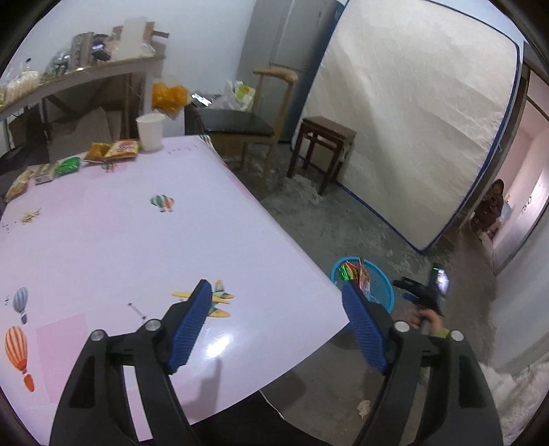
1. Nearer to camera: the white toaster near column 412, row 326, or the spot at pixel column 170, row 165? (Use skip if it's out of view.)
skip
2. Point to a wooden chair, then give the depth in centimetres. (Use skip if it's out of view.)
column 240, row 123, 87.0 cm
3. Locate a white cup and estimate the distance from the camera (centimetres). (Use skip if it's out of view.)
column 150, row 132, 37.9 cm
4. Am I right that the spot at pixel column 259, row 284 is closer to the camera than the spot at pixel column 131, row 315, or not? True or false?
False.
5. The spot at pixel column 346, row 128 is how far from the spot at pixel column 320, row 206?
Roughly 57.3 cm.
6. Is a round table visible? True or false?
False.
